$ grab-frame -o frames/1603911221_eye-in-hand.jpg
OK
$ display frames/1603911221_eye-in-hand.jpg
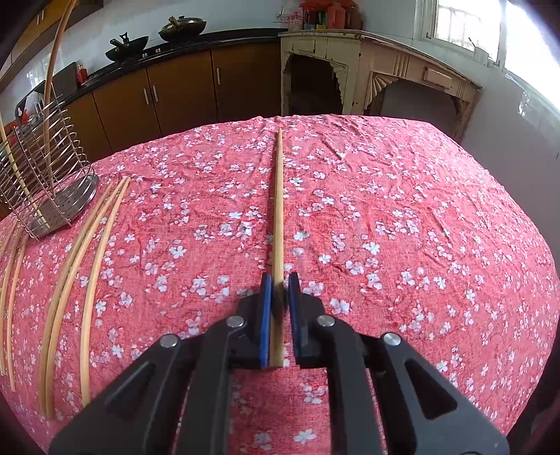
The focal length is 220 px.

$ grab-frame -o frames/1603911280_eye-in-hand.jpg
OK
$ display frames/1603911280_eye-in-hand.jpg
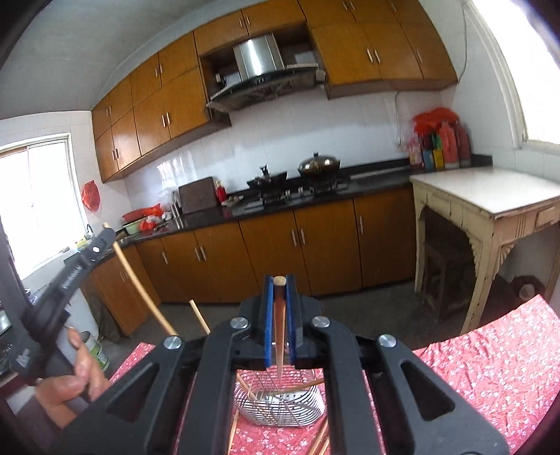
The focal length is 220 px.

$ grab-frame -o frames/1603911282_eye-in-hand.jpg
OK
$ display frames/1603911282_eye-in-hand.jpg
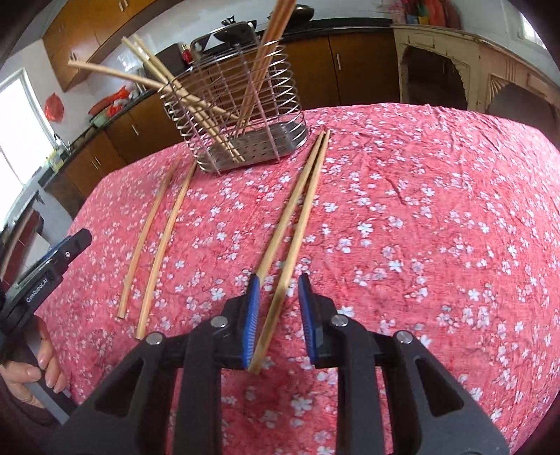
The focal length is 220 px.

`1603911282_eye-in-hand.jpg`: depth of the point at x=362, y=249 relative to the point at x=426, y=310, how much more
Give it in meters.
0.039 m more distance.
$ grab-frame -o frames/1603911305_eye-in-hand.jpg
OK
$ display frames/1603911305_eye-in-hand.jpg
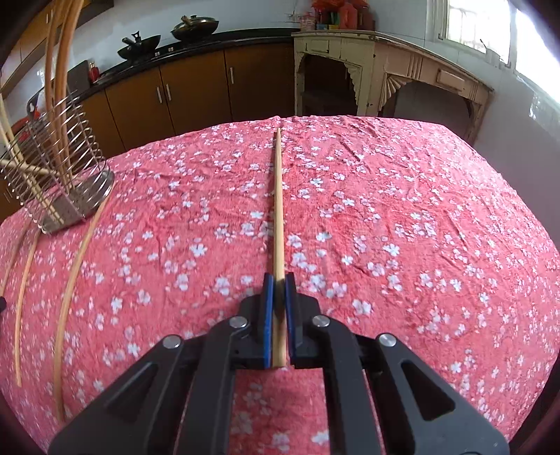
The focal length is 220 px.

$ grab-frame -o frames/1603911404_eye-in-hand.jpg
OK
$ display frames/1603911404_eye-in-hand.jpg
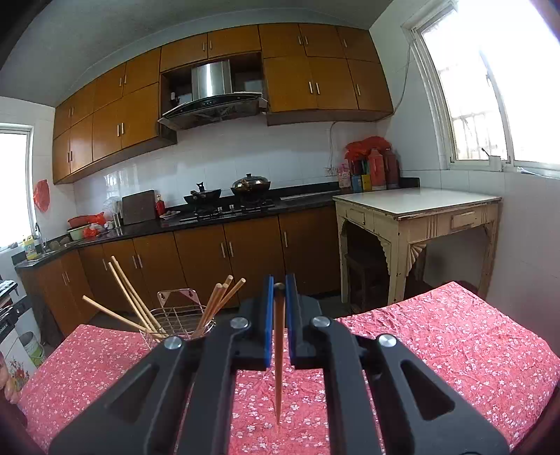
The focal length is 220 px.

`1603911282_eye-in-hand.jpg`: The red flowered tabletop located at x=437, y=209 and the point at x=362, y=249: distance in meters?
roughly 0.077 m
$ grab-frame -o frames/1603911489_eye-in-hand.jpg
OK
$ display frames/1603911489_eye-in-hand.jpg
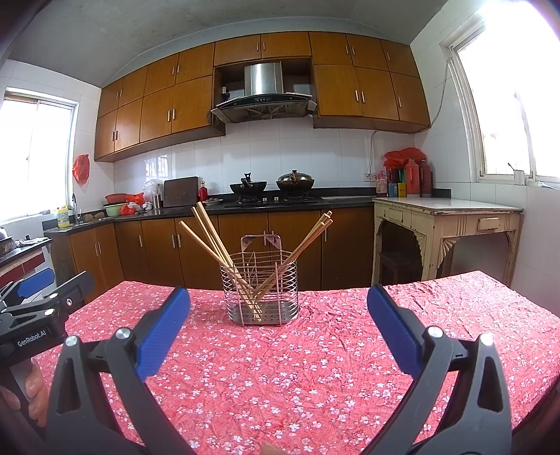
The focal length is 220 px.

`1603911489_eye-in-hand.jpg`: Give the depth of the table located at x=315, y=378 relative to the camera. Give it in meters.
About 0.245 m.
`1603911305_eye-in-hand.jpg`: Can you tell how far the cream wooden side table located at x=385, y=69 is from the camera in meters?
Close to 0.422 m.
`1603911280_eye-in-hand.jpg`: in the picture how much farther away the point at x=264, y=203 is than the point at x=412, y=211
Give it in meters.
by 0.314 m
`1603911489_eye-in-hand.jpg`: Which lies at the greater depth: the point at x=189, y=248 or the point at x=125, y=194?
The more distant is the point at x=125, y=194.
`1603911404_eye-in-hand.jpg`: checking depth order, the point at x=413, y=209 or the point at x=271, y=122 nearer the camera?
The nearer one is the point at x=413, y=209.
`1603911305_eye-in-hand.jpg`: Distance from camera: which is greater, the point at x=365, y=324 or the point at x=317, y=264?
Looks like the point at x=317, y=264.
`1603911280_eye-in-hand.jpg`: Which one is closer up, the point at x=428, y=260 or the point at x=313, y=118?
The point at x=428, y=260 sits closer.
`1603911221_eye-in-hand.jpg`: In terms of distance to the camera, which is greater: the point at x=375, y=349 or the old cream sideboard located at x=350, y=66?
The old cream sideboard located at x=350, y=66 is further.
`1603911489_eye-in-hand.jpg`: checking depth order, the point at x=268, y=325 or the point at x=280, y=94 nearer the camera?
The point at x=268, y=325, I think.
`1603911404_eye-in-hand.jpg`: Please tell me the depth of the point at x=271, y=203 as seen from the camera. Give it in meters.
The point at x=271, y=203 sits about 1.588 m away.
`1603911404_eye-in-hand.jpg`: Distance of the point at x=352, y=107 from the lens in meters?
It's about 1.456 m away.
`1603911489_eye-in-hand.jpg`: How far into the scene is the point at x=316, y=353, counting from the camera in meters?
I'd say 0.299 m.
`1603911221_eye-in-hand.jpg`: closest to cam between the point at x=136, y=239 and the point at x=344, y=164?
The point at x=136, y=239 is the nearer one.
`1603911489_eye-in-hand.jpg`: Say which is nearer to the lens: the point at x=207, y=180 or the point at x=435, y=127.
It looks like the point at x=435, y=127 is nearer.
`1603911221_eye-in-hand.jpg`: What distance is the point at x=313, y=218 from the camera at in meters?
Close to 0.162 m.
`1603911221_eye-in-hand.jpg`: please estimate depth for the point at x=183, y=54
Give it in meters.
It's 0.766 m away.
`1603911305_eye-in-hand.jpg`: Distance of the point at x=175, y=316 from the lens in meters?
It's about 0.111 m away.
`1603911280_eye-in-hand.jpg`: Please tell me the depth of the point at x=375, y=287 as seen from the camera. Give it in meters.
About 1.416 m.
